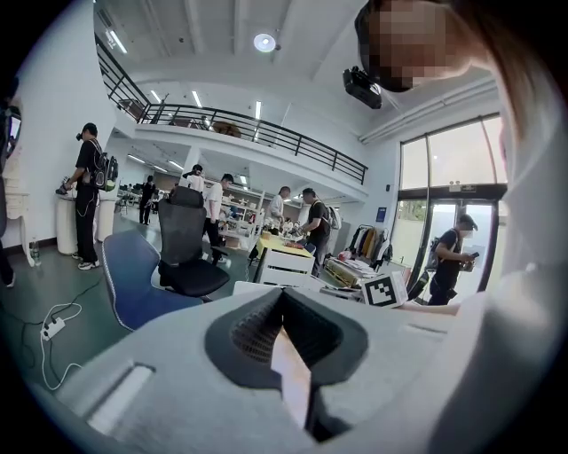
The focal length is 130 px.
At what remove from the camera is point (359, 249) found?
329.7 cm

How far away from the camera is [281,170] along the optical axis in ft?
11.261

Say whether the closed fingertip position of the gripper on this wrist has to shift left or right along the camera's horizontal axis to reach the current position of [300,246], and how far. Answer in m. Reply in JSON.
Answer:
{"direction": "right", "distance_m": 0.226}

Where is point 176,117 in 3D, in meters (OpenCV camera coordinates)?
(-3.141, -3.126, 2.648)

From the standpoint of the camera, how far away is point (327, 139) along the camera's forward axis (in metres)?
3.950

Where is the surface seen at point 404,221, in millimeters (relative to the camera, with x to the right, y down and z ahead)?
(3282, -69, 2914)

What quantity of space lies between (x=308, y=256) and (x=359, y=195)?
3.532 m

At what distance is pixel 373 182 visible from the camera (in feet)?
12.511

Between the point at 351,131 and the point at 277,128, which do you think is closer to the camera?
the point at 277,128

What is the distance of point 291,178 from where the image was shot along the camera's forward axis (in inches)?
165.40

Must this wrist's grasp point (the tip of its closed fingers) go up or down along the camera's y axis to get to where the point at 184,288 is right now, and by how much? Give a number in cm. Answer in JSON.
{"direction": "down", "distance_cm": 39.1}

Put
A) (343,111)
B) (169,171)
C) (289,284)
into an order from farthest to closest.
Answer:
(169,171), (343,111), (289,284)

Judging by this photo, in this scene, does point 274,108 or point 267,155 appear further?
point 274,108

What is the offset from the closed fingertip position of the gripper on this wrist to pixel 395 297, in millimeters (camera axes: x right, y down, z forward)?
(191, 78, 69)

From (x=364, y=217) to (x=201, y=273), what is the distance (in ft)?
14.559

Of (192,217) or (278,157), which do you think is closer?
(192,217)

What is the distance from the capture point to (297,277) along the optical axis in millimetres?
962

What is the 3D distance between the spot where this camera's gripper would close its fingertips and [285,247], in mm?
1614

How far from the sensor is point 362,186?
3879 mm

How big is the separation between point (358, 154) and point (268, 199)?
5.345 m

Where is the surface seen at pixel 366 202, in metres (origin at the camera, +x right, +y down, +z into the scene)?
(2.717, -0.698, 3.971)

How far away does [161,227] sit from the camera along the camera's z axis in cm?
88.8

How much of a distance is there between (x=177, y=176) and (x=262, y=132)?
189.24 inches

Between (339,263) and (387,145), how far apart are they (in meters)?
4.145

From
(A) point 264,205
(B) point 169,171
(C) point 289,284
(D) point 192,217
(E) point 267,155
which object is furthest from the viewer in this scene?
(A) point 264,205

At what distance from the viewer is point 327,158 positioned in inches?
151.35

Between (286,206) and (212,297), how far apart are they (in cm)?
648.1
